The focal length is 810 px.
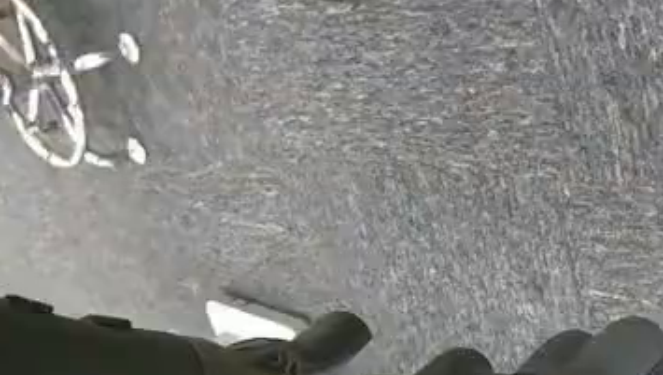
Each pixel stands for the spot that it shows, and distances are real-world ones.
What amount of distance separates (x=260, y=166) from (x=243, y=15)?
21.2cm

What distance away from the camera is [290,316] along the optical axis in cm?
125.0

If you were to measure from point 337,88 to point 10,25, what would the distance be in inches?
31.44

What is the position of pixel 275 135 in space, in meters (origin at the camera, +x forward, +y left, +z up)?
(1.085, 0.070, 0.066)

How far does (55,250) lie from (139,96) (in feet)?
2.38

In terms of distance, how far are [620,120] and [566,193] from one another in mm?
104

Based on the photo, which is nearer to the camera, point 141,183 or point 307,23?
point 307,23

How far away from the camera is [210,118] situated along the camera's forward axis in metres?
1.19

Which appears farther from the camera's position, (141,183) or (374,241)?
(141,183)

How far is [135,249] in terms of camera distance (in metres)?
1.58

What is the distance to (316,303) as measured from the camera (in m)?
1.19

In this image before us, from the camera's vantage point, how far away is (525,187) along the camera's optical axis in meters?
0.81

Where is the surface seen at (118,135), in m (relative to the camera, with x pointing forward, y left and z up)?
(1.423, 0.350, 0.084)

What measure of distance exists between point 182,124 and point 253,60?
0.24 meters

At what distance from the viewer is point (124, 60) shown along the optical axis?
4.263 feet

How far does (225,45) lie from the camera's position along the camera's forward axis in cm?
109.1

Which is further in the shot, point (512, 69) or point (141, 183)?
point (141, 183)

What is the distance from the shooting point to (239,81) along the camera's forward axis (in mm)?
1100

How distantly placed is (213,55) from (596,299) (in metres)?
0.60

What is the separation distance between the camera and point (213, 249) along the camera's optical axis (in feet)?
4.42

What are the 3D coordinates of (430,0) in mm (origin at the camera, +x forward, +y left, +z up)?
(802, -98, 181)
